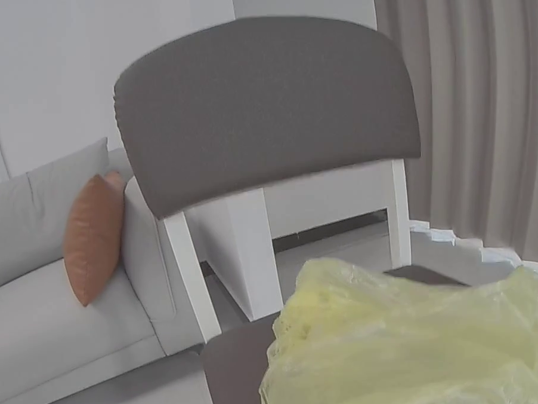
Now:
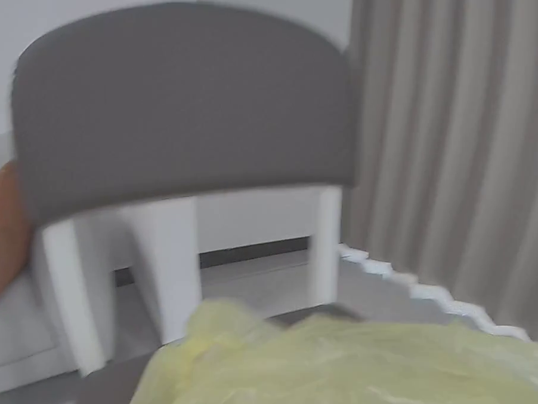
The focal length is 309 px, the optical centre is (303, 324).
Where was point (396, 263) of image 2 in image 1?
[461, 230]
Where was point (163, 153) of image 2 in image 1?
[260, 148]
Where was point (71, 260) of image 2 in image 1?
[185, 246]
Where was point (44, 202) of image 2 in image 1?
[158, 200]
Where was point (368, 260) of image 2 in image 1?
[432, 229]
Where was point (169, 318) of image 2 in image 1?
[253, 299]
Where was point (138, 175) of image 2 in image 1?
[242, 168]
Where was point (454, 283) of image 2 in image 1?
[522, 244]
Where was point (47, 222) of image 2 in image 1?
[163, 216]
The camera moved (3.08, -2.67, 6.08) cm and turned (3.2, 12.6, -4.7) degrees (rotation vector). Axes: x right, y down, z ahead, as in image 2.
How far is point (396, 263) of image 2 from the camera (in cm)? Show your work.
In image 1: (461, 230)
Lens distortion: too large to triangulate
Depth by eye ≈ 168.8 cm
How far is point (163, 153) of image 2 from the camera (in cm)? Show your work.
In image 1: (260, 148)
Lens distortion: too large to triangulate
Depth by eye ≈ 26.0 cm
